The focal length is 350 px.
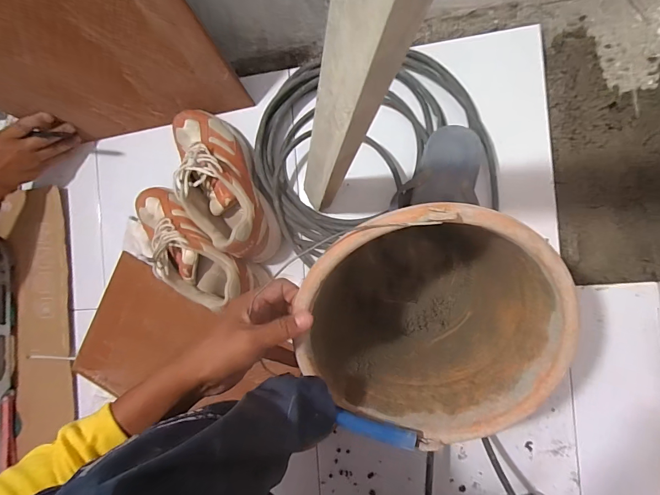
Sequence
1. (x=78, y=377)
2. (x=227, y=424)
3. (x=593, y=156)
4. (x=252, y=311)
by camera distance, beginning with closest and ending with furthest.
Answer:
1. (x=227, y=424)
2. (x=252, y=311)
3. (x=593, y=156)
4. (x=78, y=377)

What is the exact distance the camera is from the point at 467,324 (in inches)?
20.20

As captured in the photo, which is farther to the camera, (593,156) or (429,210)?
(593,156)

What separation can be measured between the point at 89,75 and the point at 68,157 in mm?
205

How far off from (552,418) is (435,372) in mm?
226

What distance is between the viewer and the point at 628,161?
1.703 ft

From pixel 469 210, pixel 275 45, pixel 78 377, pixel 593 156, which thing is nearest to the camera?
pixel 469 210

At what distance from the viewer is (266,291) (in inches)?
14.53

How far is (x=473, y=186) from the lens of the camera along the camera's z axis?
0.53m

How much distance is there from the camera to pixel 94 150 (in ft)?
2.29

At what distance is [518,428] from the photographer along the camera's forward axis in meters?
0.55

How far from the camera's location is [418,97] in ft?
1.82

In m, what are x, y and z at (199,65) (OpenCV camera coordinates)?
(-0.197, -0.276, 0.536)

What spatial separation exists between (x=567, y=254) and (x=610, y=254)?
5.7 cm

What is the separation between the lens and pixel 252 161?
0.61 metres

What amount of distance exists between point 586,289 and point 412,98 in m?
0.39

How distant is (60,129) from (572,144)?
85.3cm

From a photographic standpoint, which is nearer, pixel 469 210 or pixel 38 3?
pixel 469 210

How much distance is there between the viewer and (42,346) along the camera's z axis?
0.73 meters

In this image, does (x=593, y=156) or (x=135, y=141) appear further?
(x=135, y=141)

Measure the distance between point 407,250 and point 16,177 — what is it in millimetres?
719

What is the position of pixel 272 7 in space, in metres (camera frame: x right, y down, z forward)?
(-0.087, -0.360, 0.530)

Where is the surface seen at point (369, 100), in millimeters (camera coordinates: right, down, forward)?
(27, -101, 244)
